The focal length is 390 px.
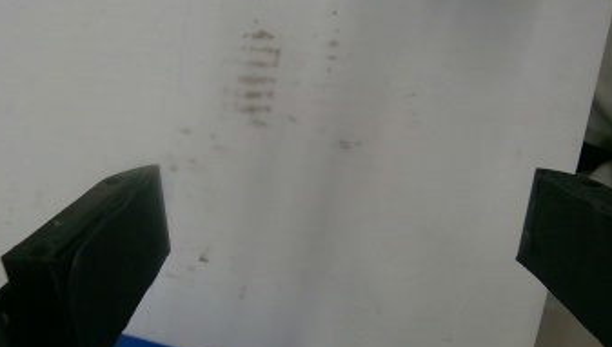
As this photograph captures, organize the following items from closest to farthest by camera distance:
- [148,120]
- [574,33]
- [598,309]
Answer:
[598,309]
[574,33]
[148,120]

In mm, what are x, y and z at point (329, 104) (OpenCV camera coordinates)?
(17, -51, 291)

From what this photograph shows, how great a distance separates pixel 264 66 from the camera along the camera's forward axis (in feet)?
0.970

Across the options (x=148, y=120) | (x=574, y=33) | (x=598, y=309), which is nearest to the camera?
(x=598, y=309)

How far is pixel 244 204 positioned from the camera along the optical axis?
0.305m

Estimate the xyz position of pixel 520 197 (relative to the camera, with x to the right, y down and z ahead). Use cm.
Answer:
(15.1, 1.7, 27.8)

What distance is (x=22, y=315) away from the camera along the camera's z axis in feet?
0.195

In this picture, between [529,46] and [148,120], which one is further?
[148,120]

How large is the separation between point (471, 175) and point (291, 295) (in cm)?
16.1

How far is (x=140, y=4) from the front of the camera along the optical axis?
30.5cm

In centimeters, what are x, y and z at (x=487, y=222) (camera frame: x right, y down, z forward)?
(13.0, 3.5, 28.2)

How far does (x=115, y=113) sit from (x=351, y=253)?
0.218 metres

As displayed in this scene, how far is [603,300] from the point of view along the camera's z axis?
0.232ft

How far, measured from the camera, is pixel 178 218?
0.313m

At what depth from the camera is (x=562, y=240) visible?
8.0 cm

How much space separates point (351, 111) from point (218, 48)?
113mm

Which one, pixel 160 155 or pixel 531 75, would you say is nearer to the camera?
pixel 531 75

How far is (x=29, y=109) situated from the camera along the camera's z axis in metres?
0.324

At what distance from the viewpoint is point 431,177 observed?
0.936ft

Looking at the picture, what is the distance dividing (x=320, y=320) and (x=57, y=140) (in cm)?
26.0

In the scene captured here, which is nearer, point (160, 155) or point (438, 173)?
point (438, 173)

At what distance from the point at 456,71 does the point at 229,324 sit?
258 millimetres

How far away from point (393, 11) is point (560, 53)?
0.386 ft
